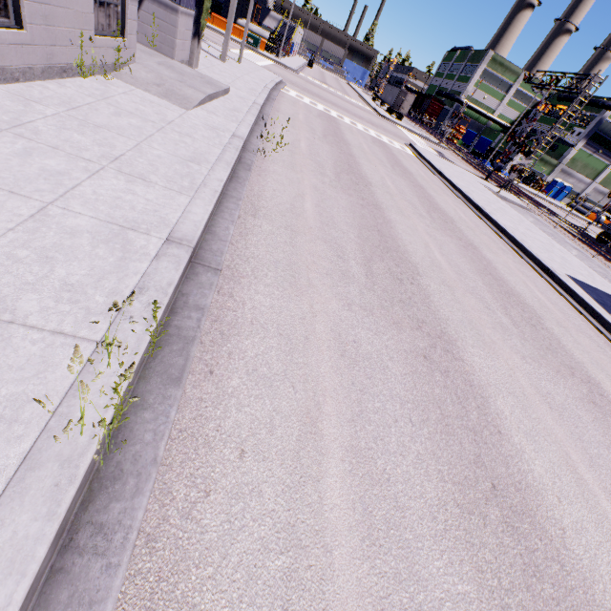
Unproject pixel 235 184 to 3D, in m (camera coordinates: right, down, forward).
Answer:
(-1.44, -2.48, 6.27)

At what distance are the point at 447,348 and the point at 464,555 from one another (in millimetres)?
2905

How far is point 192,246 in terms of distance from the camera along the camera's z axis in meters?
3.88

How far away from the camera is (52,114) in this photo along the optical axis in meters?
5.01

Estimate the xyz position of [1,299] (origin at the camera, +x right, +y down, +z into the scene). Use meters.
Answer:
(-2.43, -0.05, 2.44)

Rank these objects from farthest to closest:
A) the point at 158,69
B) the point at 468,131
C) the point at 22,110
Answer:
the point at 468,131
the point at 158,69
the point at 22,110

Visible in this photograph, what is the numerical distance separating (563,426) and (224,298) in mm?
5409

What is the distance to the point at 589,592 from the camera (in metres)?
2.87

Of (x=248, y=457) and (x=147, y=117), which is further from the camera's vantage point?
(x=147, y=117)

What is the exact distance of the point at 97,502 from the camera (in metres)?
1.94

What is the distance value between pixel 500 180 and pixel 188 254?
1709 inches

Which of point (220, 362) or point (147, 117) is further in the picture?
point (147, 117)

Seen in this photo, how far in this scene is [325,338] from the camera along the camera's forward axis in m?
4.02

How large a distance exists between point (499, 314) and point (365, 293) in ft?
12.4

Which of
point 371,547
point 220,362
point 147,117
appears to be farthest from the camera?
point 147,117

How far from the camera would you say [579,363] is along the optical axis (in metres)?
6.68

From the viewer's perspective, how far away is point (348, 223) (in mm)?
7355

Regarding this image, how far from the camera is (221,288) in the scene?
12.9 feet

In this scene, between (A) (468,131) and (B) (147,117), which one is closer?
(B) (147,117)

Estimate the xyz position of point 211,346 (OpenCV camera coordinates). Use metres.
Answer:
(-0.99, 0.43, 3.23)

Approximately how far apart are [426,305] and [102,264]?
203 inches

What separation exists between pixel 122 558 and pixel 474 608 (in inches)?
103

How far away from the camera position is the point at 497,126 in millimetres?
64000
